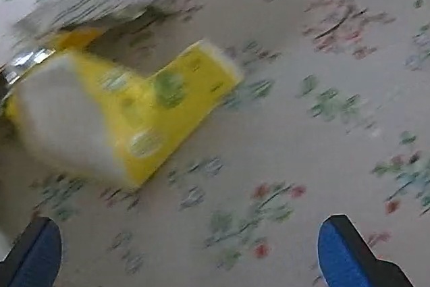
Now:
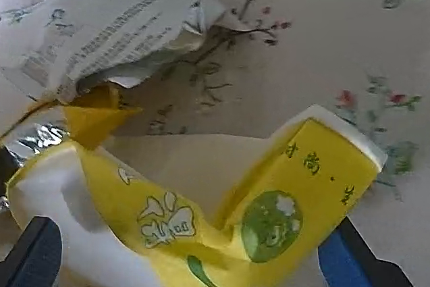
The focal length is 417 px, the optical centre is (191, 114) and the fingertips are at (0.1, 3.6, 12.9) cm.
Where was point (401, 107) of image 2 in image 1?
[265, 60]
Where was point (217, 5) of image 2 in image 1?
out of view
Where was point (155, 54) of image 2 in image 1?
[108, 18]
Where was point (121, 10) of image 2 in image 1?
out of view
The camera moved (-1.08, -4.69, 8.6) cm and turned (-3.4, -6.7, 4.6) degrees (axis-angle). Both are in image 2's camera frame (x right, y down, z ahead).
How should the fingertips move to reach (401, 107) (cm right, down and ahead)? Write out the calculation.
In image 1: (265, 60)
Lens distortion: too large to triangulate
Depth by eye ≈ 14.0 cm
Right of the camera ≈ 7.7 cm
Down from the camera ≈ -0.2 cm
From the fingertips = (right, down, depth) − fingertips = (7.7, -0.2, 14.0) − (0.1, 3.6, 12.9) = (7.6, -3.8, 1.1) cm
Would the fingertips close on that exact spot? no
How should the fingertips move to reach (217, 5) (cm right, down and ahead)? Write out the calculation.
In image 1: out of view, so can't triangulate
Depth by eye ≈ 17.5 cm
Right of the camera = (x − centre x) × depth / focal length = (217 − 191) × 17.5 / 417 = 1.1 cm
Down from the camera = (y − centre y) × depth / focal length = (5 − 114) × 17.5 / 417 = -4.6 cm
From the fingertips = (right, down, depth) − fingertips = (1.1, -4.6, 17.5) − (0.1, 3.6, 12.9) = (1.0, -8.2, 4.6) cm
Would the fingertips close on that exact spot? no
